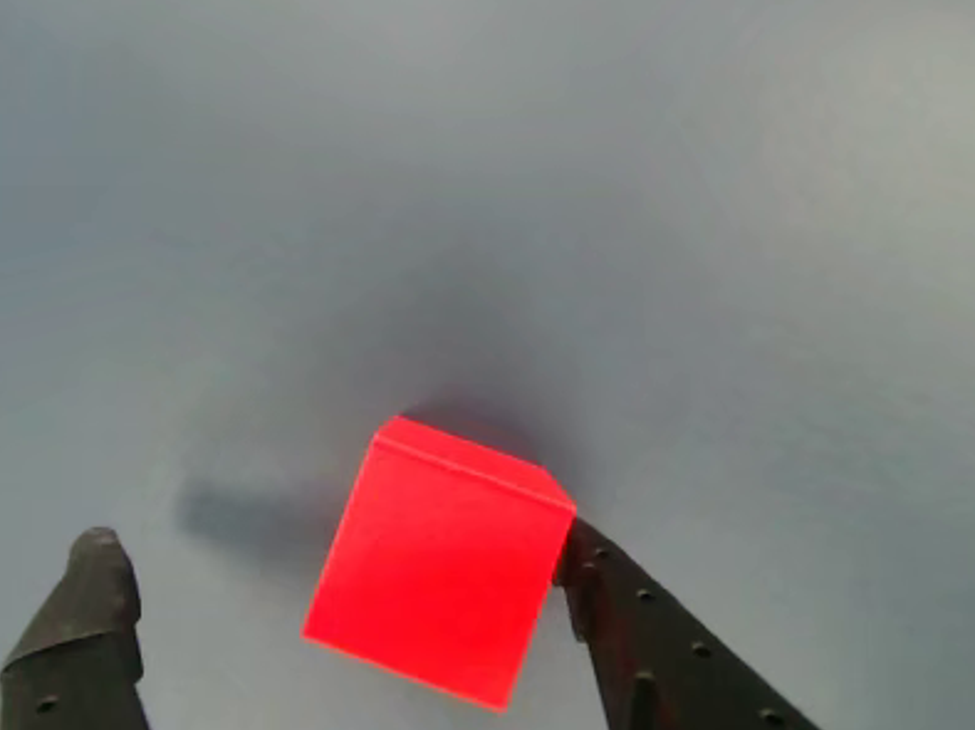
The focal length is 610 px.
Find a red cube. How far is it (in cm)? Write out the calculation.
Location: (439, 565)
Opposite edges: (339, 522), (546, 598)
Apparent size = √((546 - 339)² + (598 - 522)²) = 221 px
Physical size ≈ 3.9 cm
Depth = focal length × physical size / apparent size = 610 × 3.9 / 221 = 10.8 cm
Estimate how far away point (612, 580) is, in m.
0.100
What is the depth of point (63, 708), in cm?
7.8
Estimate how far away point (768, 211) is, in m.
0.144
